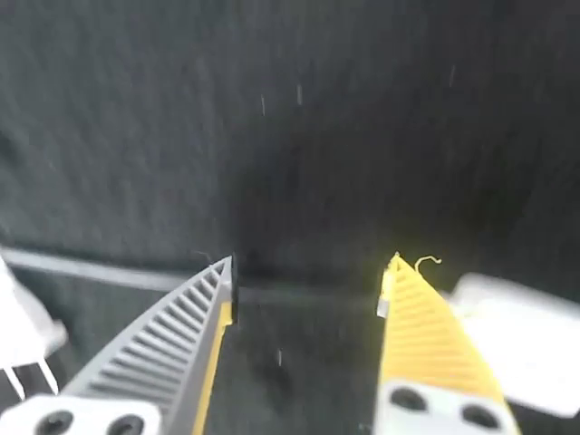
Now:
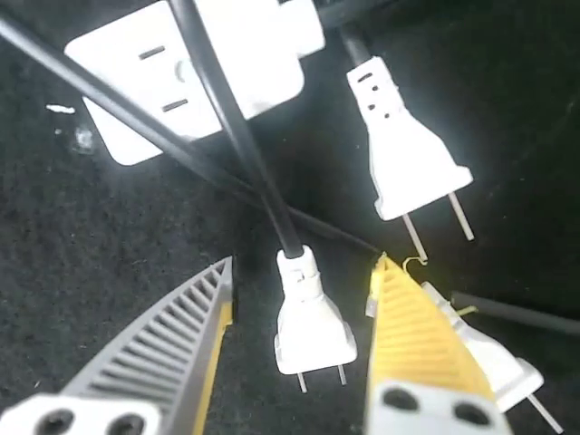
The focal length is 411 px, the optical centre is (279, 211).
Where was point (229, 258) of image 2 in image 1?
moved
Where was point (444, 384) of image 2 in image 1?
on the gripper
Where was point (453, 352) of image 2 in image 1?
on the gripper
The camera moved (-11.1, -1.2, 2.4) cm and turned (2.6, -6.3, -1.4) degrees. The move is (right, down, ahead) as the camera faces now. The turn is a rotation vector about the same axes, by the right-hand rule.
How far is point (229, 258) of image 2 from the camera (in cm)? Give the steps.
Same point in image 1: it moved, so can't triangulate
Estimated depth ~ 12.1 cm
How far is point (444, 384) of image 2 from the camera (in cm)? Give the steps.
Same point in image 1: it moves with the camera, so can't triangulate
Estimated depth ~ 8.0 cm
